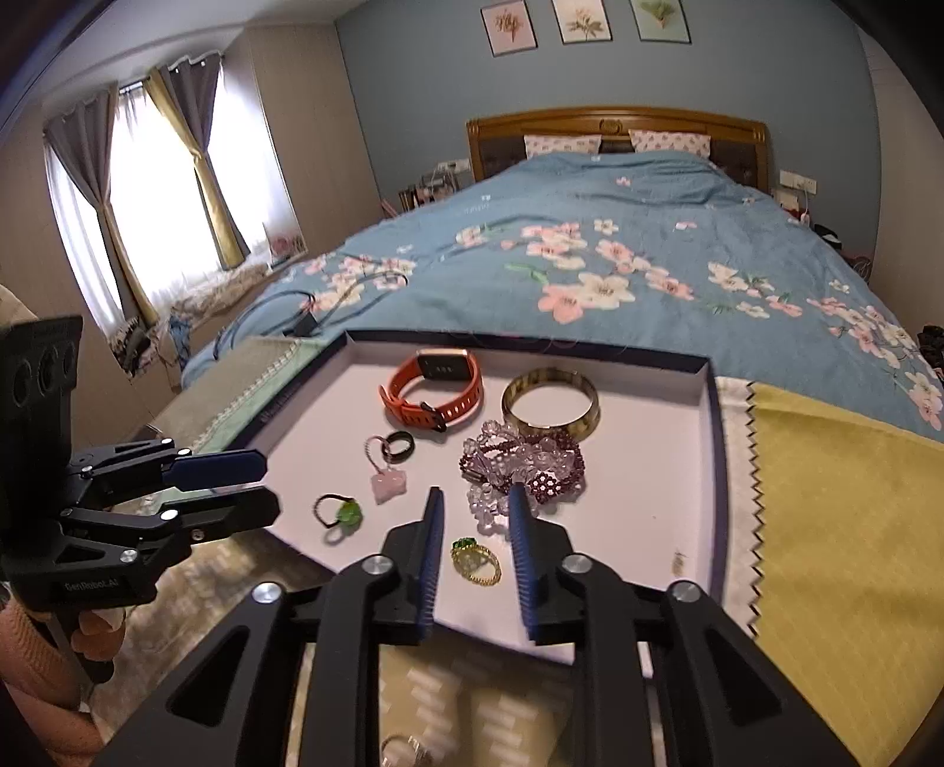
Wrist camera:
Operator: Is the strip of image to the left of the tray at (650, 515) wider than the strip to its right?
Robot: yes
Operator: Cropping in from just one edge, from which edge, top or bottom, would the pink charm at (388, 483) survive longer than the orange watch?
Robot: top
